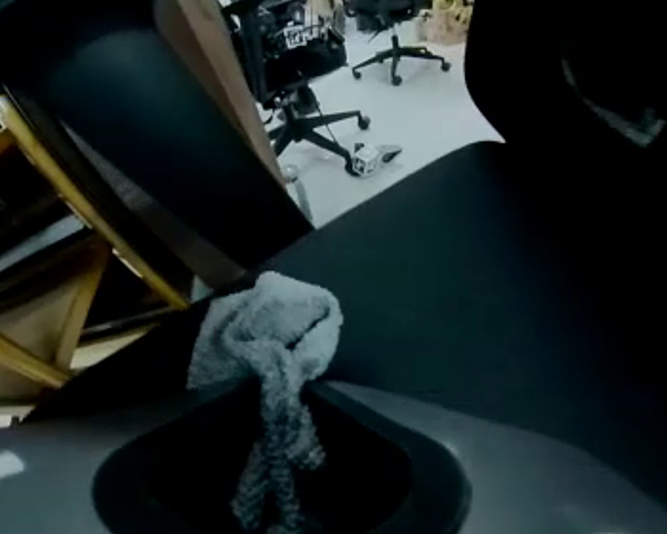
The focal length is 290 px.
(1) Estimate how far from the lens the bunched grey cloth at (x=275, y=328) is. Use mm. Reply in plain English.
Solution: The bunched grey cloth at (x=275, y=328) appears at a camera distance of 112 millimeters.
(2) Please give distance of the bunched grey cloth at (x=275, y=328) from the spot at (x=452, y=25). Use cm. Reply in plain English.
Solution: A straight line from the bunched grey cloth at (x=275, y=328) to the spot at (x=452, y=25) would be 292.8 centimeters long.
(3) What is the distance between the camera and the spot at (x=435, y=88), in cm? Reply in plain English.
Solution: From the viewpoint of this photo, the spot at (x=435, y=88) is 151.0 centimeters away.
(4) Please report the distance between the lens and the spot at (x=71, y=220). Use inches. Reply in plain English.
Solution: Along the camera's viewing axis, the spot at (x=71, y=220) is 16.0 inches out.
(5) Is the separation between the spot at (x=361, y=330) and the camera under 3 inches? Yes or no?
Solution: No.
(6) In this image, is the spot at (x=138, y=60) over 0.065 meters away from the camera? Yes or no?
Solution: Yes.
